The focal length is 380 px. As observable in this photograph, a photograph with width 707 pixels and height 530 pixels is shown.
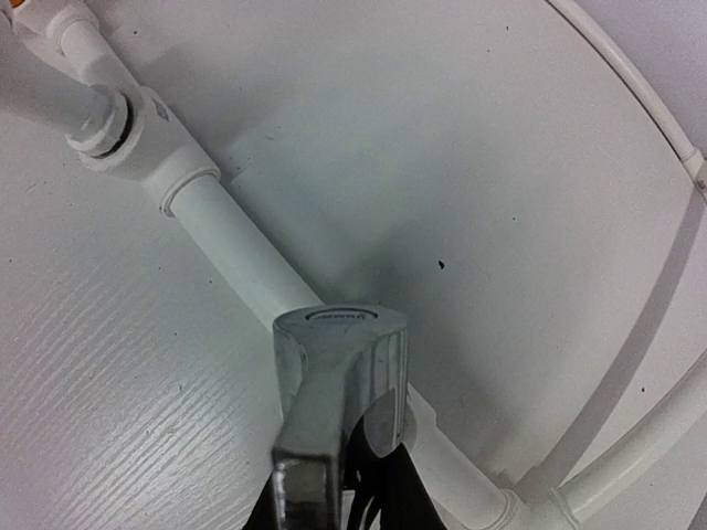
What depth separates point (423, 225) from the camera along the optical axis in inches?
7.88

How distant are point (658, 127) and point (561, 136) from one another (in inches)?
6.97

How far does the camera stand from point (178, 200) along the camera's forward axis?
0.154 metres

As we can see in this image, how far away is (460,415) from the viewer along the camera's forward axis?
182mm

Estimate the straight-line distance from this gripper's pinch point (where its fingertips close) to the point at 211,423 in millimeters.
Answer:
94

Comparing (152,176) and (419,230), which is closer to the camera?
(152,176)

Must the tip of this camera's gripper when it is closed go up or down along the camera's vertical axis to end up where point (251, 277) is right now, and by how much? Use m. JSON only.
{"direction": "up", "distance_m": 0.046}

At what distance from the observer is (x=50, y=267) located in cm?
15.7

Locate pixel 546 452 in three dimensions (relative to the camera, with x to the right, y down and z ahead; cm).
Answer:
(11.9, 11.1, 18.6)

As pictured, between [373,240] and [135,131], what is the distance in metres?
0.123

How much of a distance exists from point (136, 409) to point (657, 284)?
0.359m

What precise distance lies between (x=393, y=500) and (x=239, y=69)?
22.5cm

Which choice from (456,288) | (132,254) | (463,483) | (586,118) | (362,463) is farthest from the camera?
(586,118)

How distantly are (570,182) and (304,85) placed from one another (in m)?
0.189

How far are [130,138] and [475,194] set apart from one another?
0.591ft

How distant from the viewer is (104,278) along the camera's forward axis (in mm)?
163

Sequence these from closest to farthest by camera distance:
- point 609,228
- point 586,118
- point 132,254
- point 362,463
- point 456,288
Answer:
point 362,463, point 132,254, point 456,288, point 609,228, point 586,118

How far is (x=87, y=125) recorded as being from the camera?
10.6 centimetres

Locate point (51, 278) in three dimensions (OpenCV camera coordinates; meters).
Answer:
(-0.152, 0.007, 0.156)

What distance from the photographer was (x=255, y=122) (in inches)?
7.69

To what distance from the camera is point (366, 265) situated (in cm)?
18.9

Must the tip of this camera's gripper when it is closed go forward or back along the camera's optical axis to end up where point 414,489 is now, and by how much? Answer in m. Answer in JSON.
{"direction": "back", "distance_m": 0.025}

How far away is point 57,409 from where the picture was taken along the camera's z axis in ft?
0.472

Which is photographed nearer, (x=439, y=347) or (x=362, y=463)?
(x=362, y=463)

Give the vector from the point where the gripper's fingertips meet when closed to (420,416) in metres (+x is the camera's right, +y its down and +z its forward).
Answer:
(0.029, 0.012, 0.056)

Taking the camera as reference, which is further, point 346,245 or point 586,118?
point 586,118

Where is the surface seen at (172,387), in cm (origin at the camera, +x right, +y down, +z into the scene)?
(-8.0, 5.7, 15.9)
